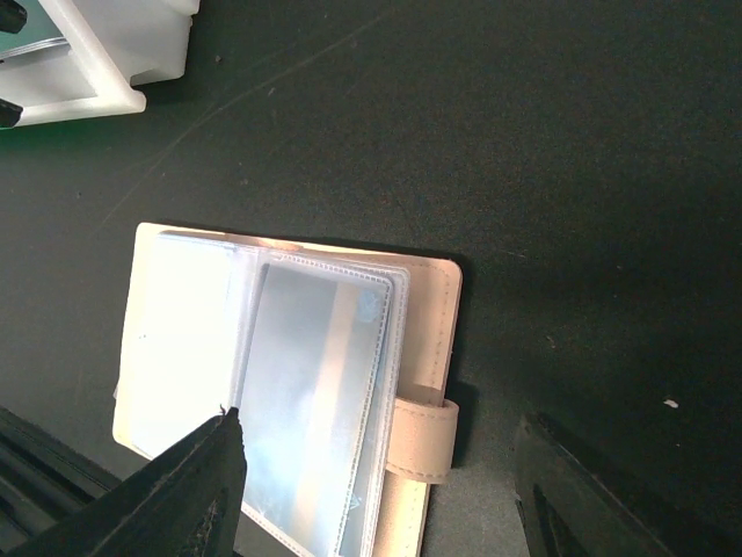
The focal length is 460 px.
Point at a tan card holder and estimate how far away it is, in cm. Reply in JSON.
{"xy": [186, 337], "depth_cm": 18.7}
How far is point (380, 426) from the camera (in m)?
0.13
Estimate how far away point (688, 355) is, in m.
0.11
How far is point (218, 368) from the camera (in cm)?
17.5
